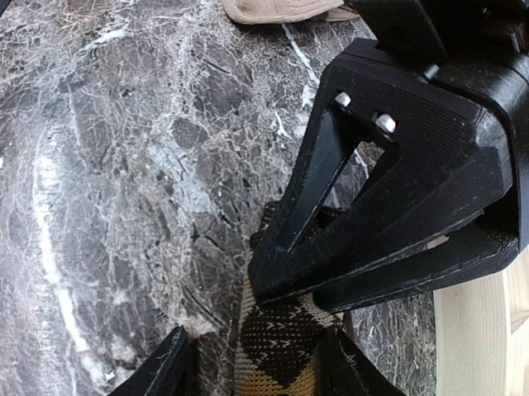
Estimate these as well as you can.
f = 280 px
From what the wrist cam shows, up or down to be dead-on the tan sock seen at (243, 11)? up
